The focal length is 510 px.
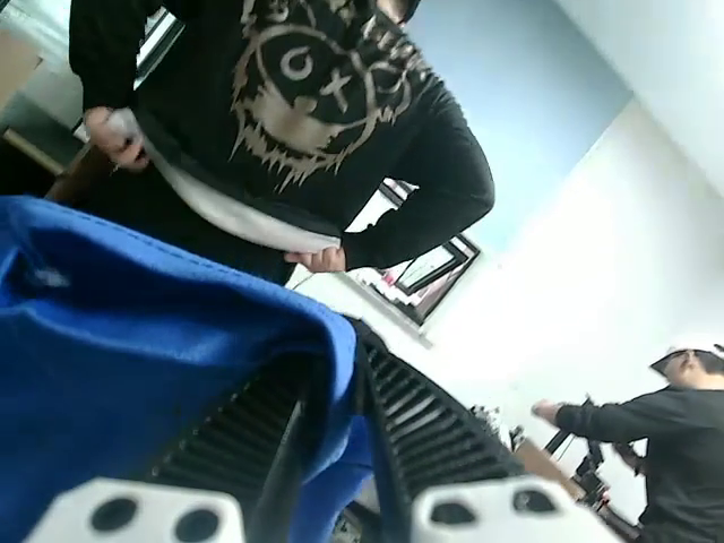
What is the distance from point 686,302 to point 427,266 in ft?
5.340

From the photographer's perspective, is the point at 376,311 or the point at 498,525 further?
the point at 376,311

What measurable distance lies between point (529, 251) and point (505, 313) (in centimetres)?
36.3

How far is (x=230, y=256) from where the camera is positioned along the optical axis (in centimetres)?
92.7

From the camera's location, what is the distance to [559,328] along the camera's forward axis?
286.7cm

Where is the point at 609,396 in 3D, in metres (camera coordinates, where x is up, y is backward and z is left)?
(-0.726, -2.985, -1.371)

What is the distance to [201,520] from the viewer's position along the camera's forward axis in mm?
72

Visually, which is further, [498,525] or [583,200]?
[583,200]

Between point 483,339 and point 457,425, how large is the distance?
2764 millimetres

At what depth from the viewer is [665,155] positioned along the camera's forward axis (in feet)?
9.327

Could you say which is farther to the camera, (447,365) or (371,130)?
(447,365)

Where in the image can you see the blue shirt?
(126, 352)

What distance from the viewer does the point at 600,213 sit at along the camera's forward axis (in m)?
2.815

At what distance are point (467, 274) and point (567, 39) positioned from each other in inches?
50.87

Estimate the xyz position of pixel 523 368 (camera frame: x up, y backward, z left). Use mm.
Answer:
(-537, -2850, -833)

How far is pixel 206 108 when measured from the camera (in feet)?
2.739

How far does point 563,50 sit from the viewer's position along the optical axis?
8.543 feet

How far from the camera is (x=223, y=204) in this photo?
2.860 ft
